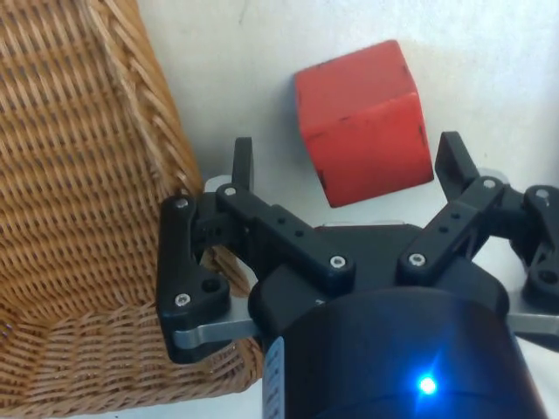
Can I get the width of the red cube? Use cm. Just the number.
4.7
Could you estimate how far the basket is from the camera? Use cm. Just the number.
26.1
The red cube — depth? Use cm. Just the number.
21.1
